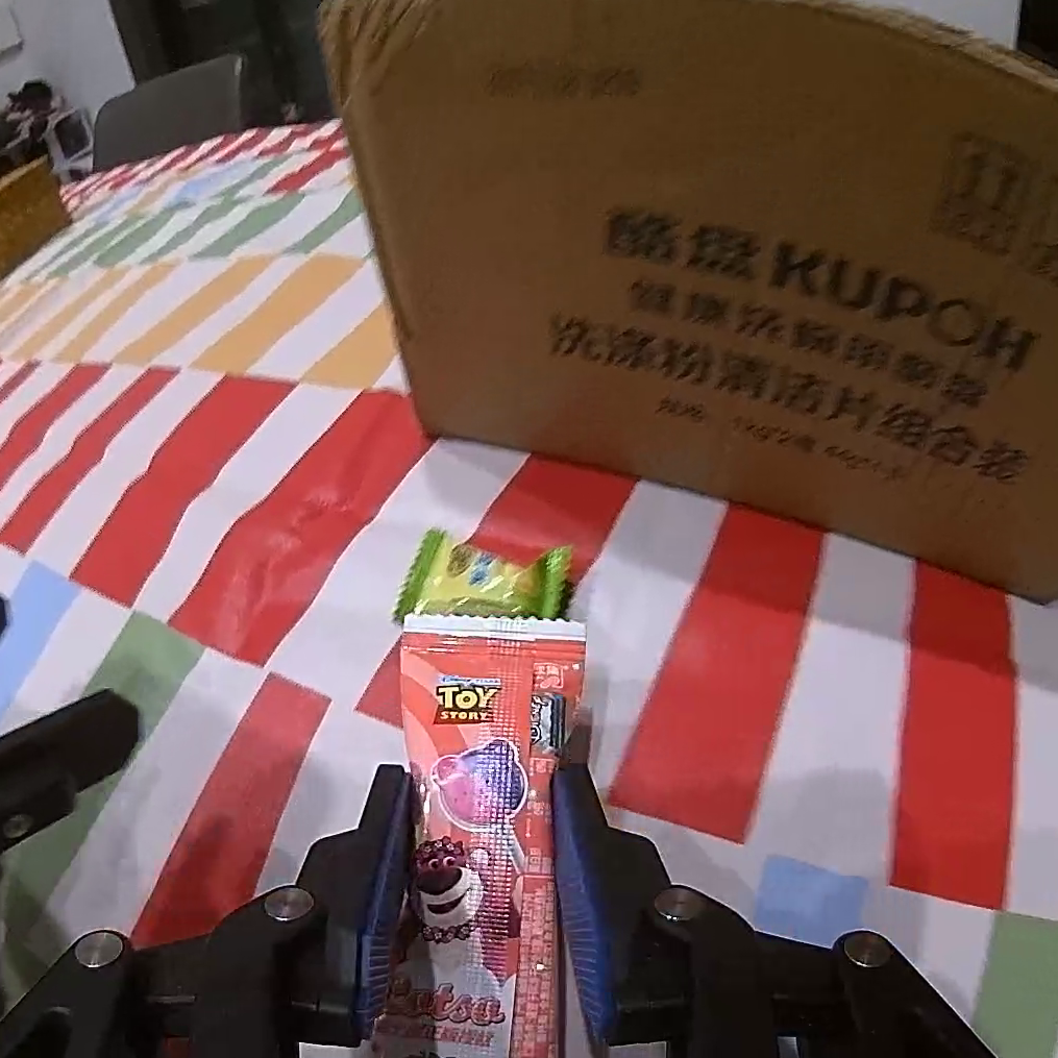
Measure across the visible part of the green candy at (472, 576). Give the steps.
True size ≈ 4.4 cm
Opposite edges: (407, 576), (567, 576)
Apparent size = 567 - 407 = 160 px
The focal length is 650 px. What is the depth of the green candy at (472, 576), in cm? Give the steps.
Distance = focal length * true size / apparent size = 650 * 4.4 / 160 = 17.9 cm
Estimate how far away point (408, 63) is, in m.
0.101
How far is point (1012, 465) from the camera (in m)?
0.121
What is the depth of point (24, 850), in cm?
15.0
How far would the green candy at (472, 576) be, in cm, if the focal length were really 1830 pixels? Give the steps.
Distance = focal length * true size / apparent size = 1830 * 4.4 / 160 = 50.3 cm
